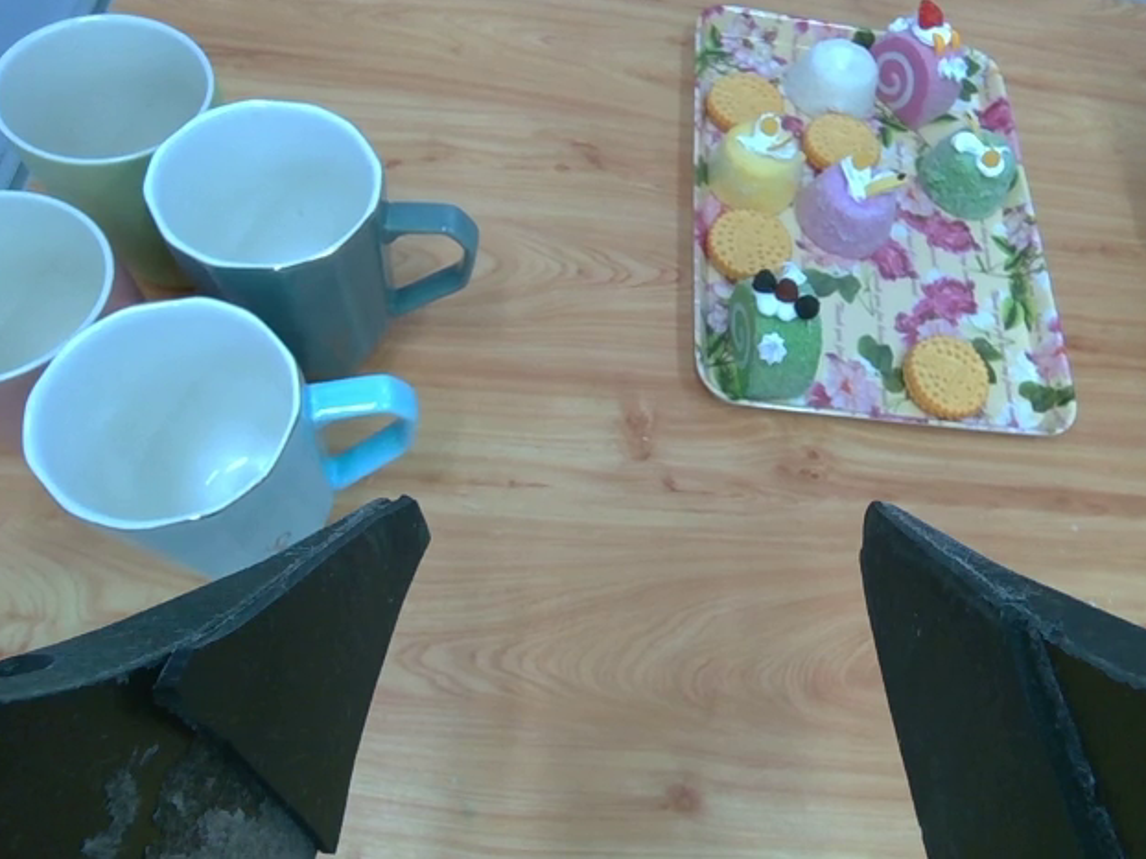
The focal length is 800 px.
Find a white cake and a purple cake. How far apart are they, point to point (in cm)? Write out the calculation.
White cake: pixel (833, 76), depth ~ 49.3 cm
Purple cake: pixel (844, 209), depth ~ 44.4 cm
Gap in the image plane ~ 9.6 cm
Depth gap = 49.3 - 44.4 = 4.9 cm
Distance = sqrt(gap in the image plane**2 + depth gap**2) = sqrt(9.6**2 + 4.9**2) = 10.8 cm
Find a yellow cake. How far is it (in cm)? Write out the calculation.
Pixel: (758, 159)
Opposite edges: (748, 209), (763, 115)
Size in pixels = sqrt((763 - 748)**2 + (209 - 115)**2) = 95 px
Actual size ~ 5.4 cm
Distance = focal length * actual size / size in pixels = 800 * 5.4 / 95 = 45.5 cm
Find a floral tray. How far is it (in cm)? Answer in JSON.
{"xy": [953, 279], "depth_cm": 47.1}
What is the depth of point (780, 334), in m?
0.381
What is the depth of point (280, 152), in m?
0.324
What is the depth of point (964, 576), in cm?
10.6
